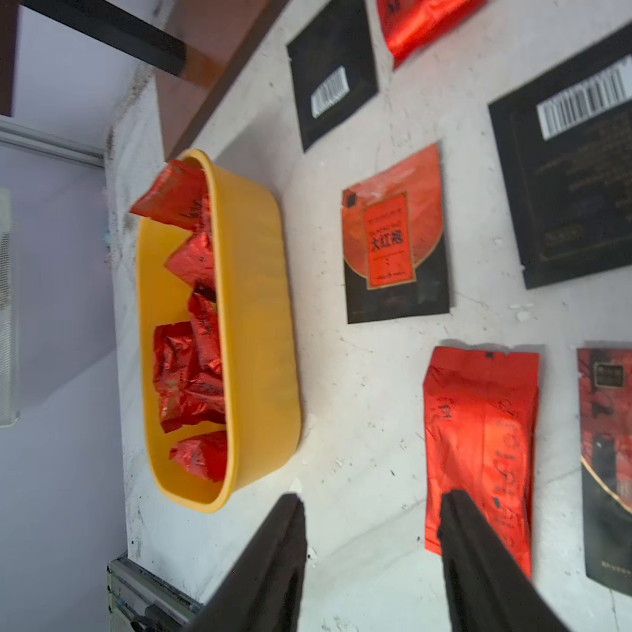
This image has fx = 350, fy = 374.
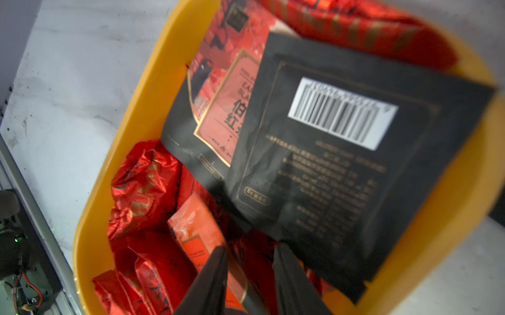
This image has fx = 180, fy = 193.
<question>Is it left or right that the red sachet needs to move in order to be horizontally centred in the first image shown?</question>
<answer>left</answer>
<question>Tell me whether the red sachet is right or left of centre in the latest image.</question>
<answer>left</answer>
